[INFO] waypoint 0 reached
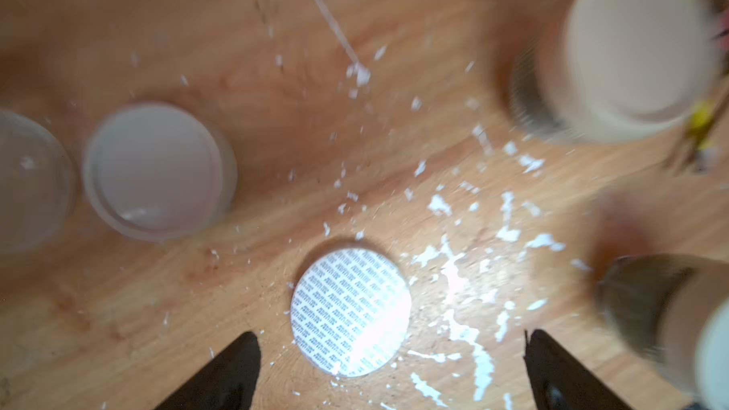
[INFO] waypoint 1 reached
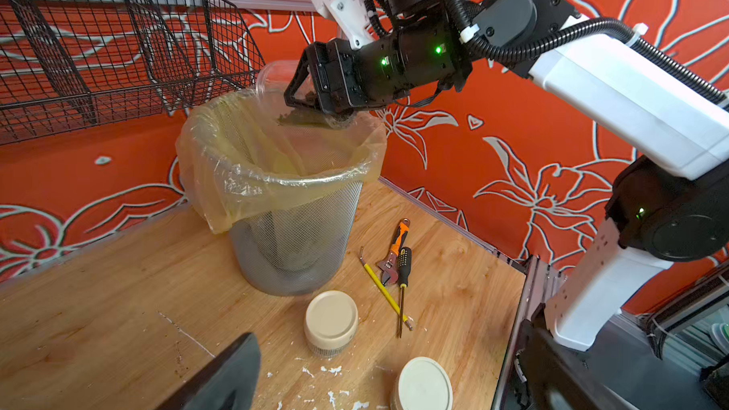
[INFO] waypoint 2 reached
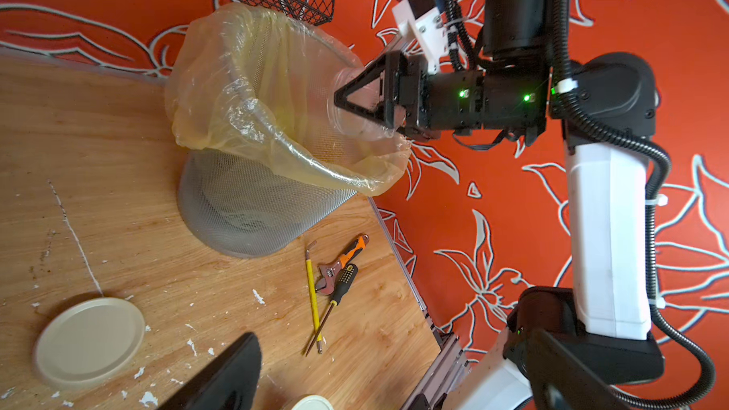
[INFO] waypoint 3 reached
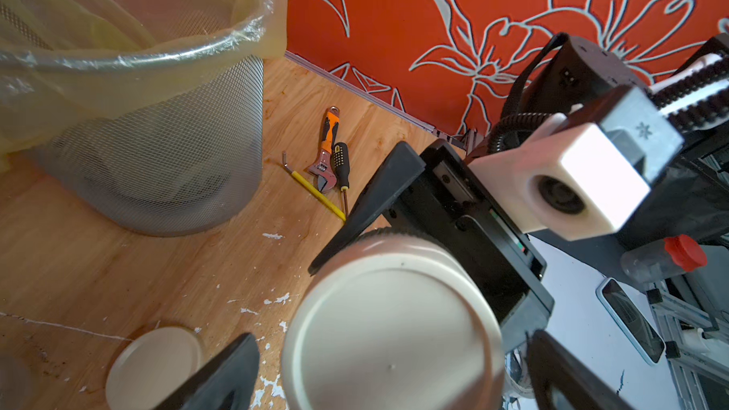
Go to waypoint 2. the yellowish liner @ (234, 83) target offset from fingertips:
left by 5.8 inches, up by 2.3 inches, forward by 8.1 inches
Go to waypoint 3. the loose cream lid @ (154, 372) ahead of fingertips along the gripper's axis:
4.5 inches
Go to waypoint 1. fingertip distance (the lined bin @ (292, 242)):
14.0 inches
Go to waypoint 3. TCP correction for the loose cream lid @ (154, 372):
left by 10.0 inches, down by 8.1 inches
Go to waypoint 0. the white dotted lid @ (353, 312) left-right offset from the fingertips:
left by 1.0 inches
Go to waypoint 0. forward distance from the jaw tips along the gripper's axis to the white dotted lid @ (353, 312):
2.8 inches
